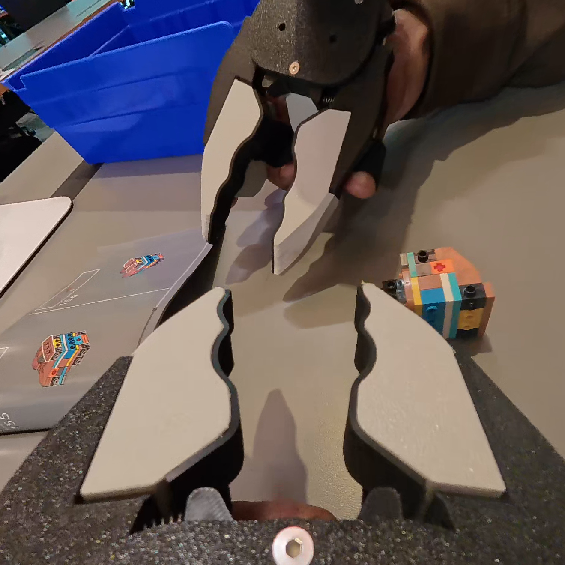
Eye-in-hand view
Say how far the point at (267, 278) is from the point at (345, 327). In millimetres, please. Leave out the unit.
70
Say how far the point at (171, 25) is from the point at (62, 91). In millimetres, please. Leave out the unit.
197
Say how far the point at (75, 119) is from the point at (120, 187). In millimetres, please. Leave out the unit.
84
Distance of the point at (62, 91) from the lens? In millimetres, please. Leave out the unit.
370
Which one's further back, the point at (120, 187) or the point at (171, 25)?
point at (171, 25)
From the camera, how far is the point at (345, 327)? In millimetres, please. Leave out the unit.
192
